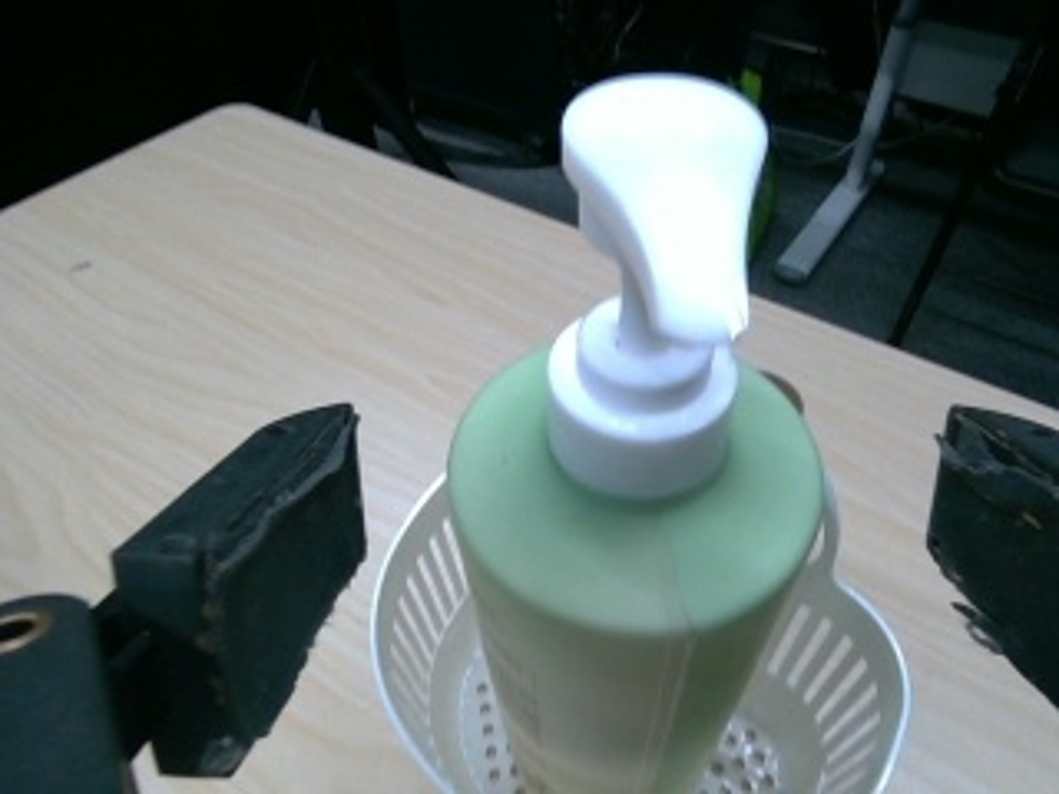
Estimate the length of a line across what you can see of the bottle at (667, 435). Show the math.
Physical size ≈ 7.3 cm
Edges: (455, 435), (809, 435)
Apparent size = 809 - 455 = 354 px
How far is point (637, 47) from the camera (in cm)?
189.6
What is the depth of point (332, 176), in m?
0.567
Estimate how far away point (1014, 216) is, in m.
1.611
